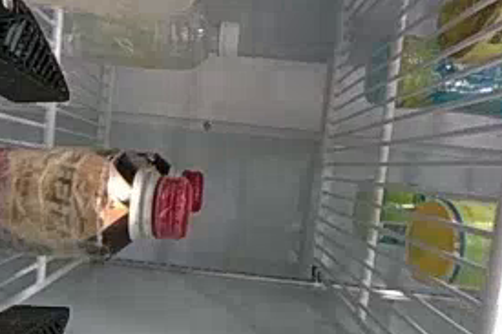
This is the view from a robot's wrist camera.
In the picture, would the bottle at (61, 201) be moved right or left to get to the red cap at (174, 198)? right
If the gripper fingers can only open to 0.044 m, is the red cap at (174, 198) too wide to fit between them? nope
